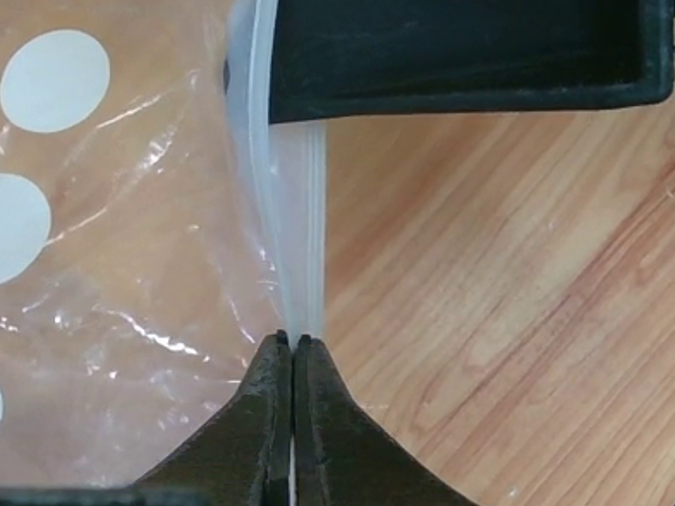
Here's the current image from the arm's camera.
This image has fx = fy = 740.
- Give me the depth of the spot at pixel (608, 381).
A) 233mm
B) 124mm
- A
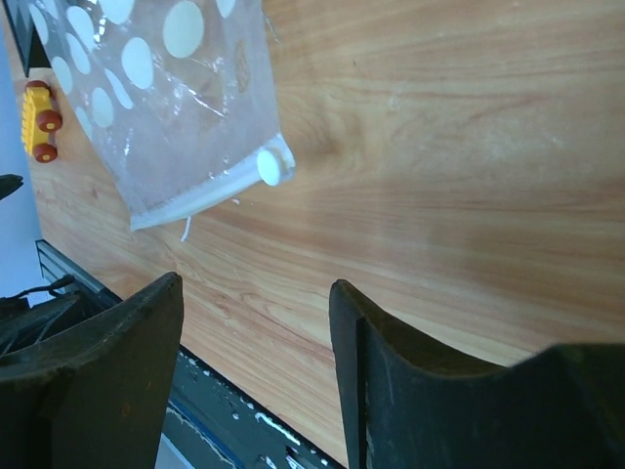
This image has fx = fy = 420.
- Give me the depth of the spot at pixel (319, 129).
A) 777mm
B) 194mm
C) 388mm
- B
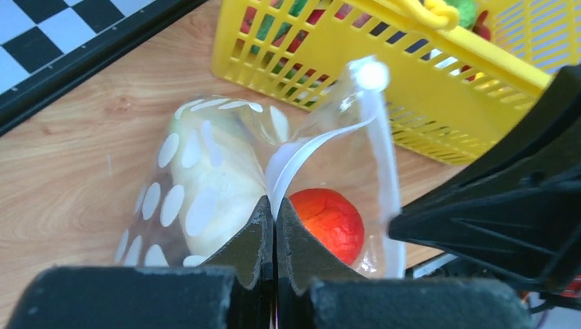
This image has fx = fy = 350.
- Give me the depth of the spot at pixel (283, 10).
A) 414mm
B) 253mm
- B
